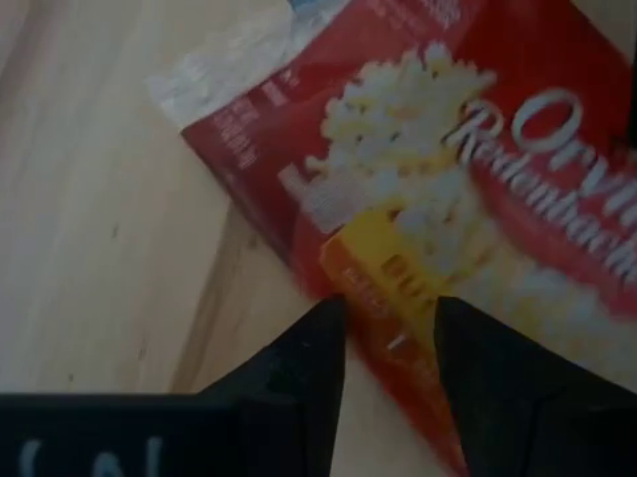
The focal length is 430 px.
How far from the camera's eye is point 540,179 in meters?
0.105

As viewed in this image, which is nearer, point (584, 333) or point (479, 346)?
point (479, 346)

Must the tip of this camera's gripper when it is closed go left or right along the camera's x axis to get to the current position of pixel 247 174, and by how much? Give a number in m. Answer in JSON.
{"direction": "left", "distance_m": 0.039}

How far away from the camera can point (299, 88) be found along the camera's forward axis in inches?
4.62

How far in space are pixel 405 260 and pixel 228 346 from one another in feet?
0.166

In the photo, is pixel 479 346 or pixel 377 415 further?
pixel 377 415

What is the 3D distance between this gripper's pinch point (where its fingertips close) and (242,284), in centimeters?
4.2

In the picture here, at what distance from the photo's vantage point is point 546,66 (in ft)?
0.354

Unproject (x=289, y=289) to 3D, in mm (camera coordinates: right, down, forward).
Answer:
(-7, 14, 116)

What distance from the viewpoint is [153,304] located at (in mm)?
116

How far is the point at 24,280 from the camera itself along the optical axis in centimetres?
11.7

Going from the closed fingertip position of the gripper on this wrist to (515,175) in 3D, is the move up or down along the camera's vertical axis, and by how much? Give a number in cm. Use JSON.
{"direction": "up", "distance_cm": 3.6}

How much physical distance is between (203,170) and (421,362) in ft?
0.253

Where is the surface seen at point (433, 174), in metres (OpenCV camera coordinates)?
(0.030, -0.017, 0.110)

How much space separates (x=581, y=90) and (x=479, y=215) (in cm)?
4.3

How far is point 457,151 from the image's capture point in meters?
0.109

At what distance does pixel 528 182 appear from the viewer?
0.106 m

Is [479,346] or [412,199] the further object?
[412,199]

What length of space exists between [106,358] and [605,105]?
144mm

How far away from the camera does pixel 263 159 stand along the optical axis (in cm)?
11.6

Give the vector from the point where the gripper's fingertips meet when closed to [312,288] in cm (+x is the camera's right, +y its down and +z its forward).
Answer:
(-2.1, -0.7, 0.3)

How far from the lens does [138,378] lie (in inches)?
4.44

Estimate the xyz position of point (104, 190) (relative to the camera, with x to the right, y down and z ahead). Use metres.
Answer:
(-0.057, -0.013, 0.120)

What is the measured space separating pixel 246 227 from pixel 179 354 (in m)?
0.037

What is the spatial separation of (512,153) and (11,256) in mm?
133
